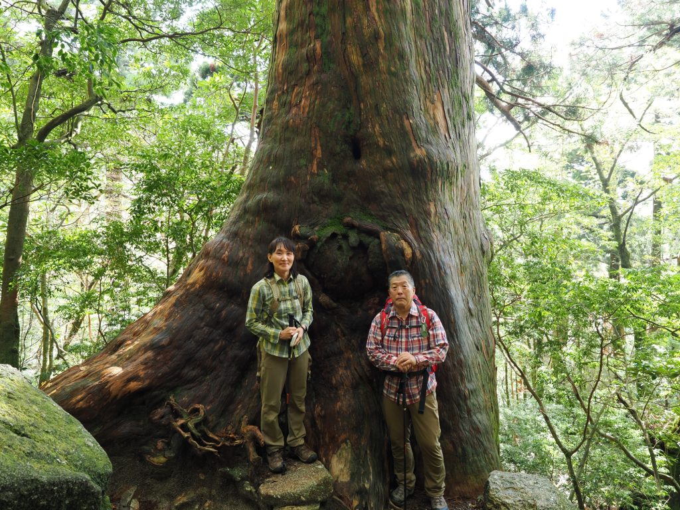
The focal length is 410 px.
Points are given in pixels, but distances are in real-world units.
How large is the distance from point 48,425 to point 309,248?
2.06m

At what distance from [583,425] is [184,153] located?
743 centimetres

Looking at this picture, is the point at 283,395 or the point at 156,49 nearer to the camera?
the point at 283,395

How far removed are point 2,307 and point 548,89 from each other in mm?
11501

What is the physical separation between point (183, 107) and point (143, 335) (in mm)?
8013

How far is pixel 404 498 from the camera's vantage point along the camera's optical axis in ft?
9.87

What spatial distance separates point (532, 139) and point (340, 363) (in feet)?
43.1

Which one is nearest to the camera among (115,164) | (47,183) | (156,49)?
(47,183)

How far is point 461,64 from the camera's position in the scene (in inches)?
179

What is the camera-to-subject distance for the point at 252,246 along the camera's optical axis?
3555mm

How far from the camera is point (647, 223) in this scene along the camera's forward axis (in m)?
14.2

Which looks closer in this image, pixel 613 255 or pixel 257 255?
pixel 257 255

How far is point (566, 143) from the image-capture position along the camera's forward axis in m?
16.0

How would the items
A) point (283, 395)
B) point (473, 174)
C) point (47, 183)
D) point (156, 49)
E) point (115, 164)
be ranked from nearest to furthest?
1. point (283, 395)
2. point (473, 174)
3. point (47, 183)
4. point (115, 164)
5. point (156, 49)

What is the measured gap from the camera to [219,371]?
3.32 metres

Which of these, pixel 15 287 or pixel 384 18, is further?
pixel 15 287

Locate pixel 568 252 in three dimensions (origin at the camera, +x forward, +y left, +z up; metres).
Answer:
(10.01, -5.63, 0.06)

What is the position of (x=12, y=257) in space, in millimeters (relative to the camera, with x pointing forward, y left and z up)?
(6953, 5593, -40)

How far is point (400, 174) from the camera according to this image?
11.8 ft

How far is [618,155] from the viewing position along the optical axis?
1411cm

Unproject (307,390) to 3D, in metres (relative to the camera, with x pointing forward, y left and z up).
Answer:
(3.36, 0.27, -1.12)

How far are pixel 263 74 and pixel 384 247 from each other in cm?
817

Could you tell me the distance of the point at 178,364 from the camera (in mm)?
3205
